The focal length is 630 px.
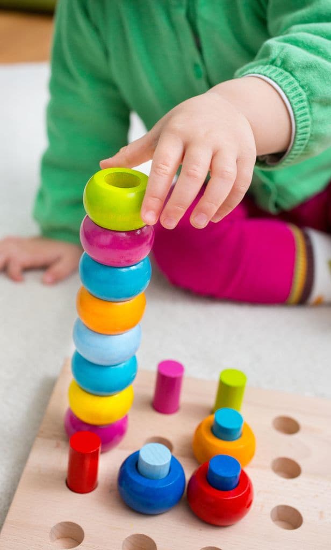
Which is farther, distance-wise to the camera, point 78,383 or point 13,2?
point 13,2

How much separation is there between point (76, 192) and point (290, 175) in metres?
0.32

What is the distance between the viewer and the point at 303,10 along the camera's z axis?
2.11ft

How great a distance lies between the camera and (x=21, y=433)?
64 cm

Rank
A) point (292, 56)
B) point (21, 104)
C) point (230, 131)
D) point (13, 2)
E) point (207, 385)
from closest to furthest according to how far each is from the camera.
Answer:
1. point (230, 131)
2. point (292, 56)
3. point (207, 385)
4. point (21, 104)
5. point (13, 2)

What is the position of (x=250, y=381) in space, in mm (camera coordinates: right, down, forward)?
(100, 127, 750)

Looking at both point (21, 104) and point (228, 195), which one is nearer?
point (228, 195)

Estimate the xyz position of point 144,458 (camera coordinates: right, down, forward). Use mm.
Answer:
(-17, 151, 518)

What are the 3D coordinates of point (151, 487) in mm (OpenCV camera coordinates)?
(-11, 171, 508)

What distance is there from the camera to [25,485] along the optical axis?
536 mm

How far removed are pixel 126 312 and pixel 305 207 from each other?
543 millimetres

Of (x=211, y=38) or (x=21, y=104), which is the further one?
(x=21, y=104)

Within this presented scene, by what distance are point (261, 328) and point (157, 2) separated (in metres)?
0.44

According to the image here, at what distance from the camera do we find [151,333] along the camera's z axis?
2.66 ft

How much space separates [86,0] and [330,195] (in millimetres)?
454

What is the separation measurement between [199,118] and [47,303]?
46 cm

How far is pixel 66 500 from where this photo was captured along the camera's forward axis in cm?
53

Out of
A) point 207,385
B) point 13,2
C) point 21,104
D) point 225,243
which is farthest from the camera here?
point 13,2

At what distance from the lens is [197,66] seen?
0.81 meters

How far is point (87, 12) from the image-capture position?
847 mm

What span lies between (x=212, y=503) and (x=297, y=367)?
0.31m

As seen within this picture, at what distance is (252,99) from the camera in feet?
1.79

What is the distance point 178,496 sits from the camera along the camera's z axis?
1.71ft
